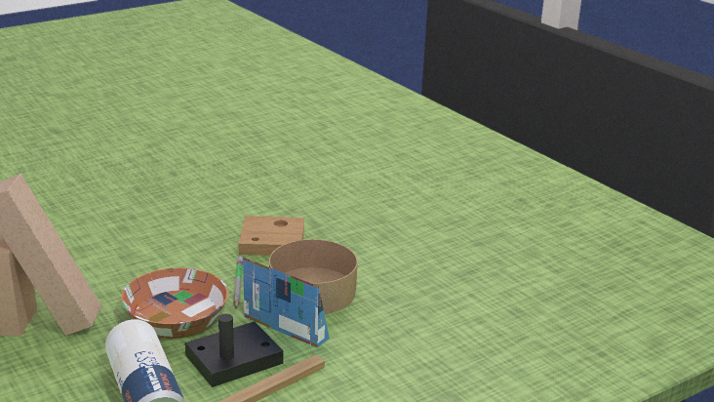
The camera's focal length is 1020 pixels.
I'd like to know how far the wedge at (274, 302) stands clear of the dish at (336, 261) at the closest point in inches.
0.7
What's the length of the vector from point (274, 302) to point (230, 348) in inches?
3.5
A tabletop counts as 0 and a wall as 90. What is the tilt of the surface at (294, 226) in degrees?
0
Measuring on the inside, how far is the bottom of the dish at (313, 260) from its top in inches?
1.5
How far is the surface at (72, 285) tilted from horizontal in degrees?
66
